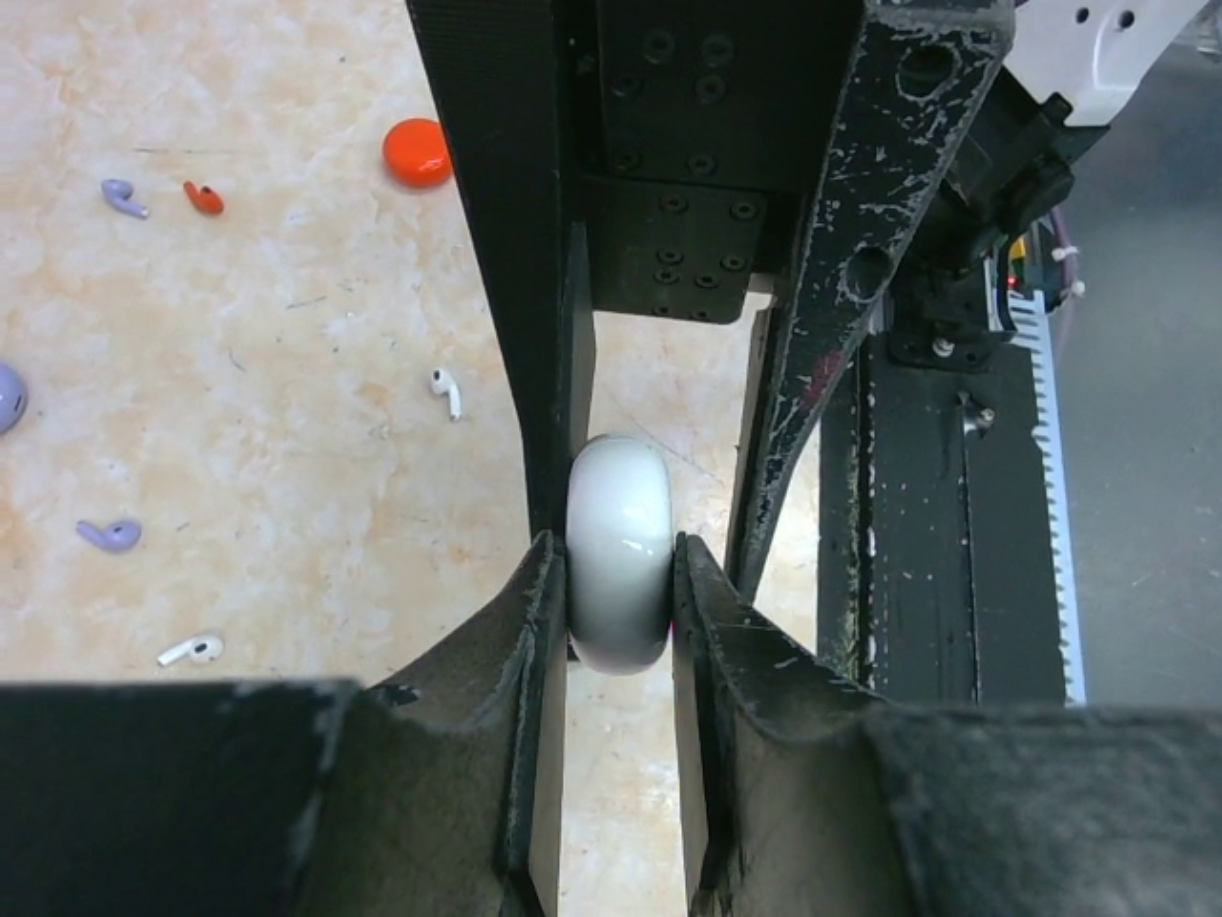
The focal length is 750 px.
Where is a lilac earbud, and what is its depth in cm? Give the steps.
Location: (121, 535)
Edge pixels: (83, 536), (140, 536)
Size in pixels = 140 - 83 = 57 px
Physical size: about 3.0 cm
Distance from the camera = focal length * physical size / size in pixels = 750 * 3.0 / 57 = 39.5 cm
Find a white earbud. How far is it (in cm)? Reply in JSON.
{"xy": [443, 383], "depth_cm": 44.9}
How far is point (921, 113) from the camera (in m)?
0.109
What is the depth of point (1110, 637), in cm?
44.0
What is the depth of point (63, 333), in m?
0.441
